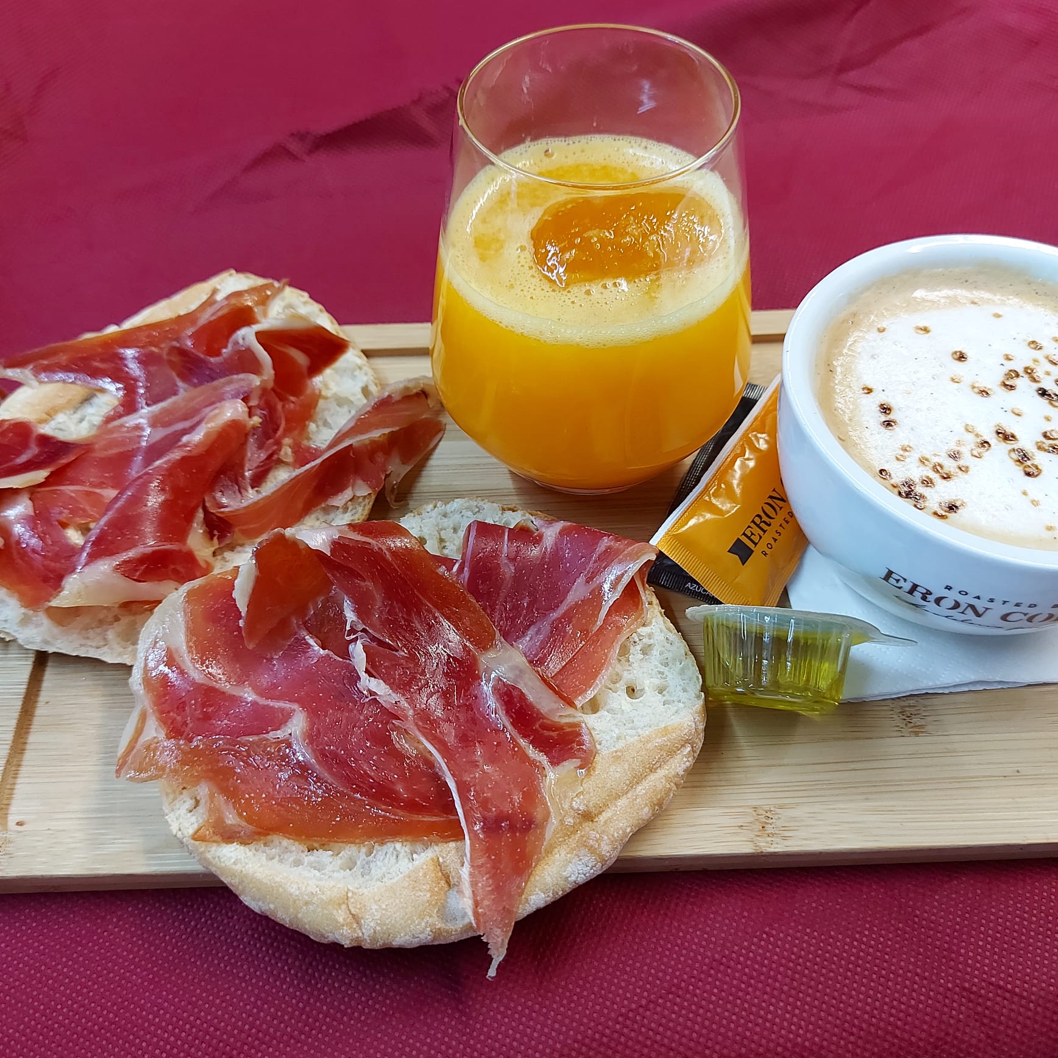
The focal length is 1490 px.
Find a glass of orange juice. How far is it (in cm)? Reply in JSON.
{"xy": [593, 257], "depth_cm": 36.1}
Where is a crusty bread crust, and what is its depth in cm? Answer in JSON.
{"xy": [428, 873], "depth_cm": 34.5}
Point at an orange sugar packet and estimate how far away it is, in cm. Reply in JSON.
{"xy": [733, 517], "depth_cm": 40.9}
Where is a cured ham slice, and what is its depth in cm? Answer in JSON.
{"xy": [356, 708], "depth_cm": 36.5}
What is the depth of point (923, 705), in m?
0.384
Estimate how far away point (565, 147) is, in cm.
40.5
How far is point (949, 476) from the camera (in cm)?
35.0
